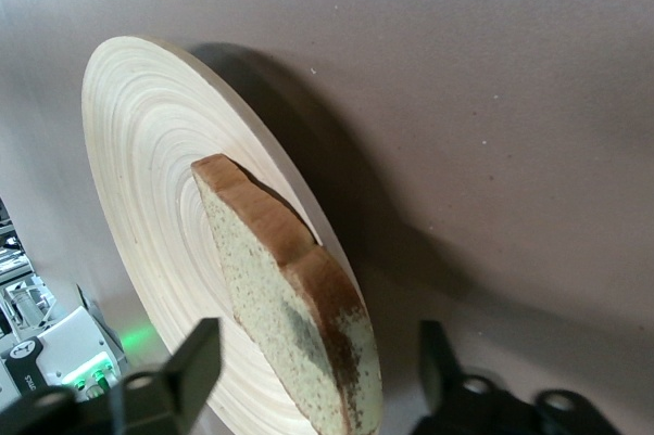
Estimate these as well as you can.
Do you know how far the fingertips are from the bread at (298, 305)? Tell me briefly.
20 mm away.
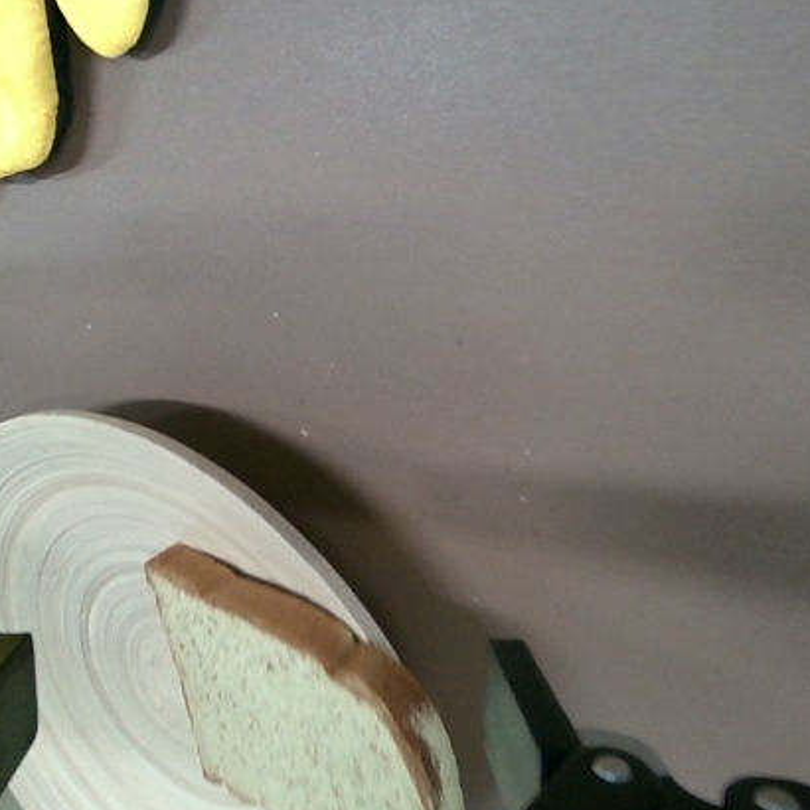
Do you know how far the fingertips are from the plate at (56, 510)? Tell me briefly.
232 mm away.
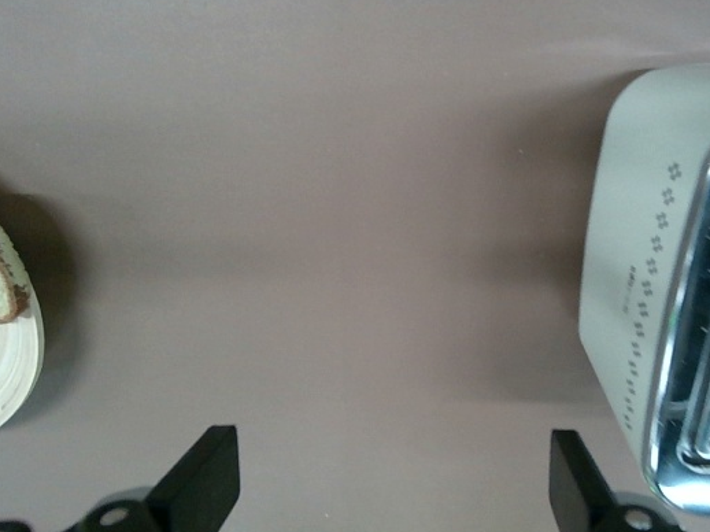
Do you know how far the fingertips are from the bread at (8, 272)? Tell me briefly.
404 mm away.
